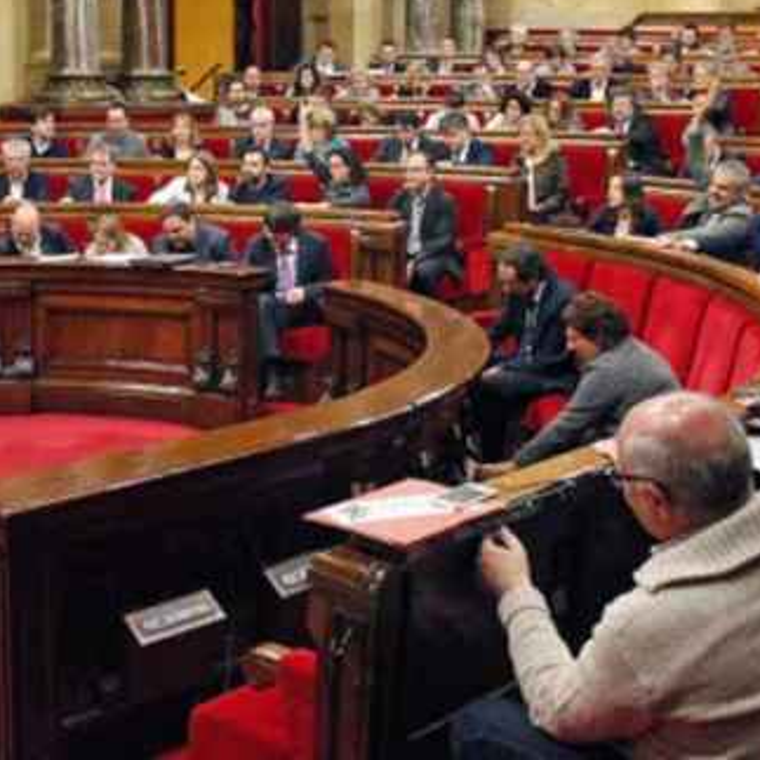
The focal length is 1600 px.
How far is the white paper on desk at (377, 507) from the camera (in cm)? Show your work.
Edges: (315, 513), (453, 502)
Actual size ~ 23.7 cm
Apparent size = sqrt((453 - 315)**2 + (513 - 502)**2) = 138 px
Depth = focal length * actual size / apparent size = 1600 * 23.7 / 138 = 274.8 cm
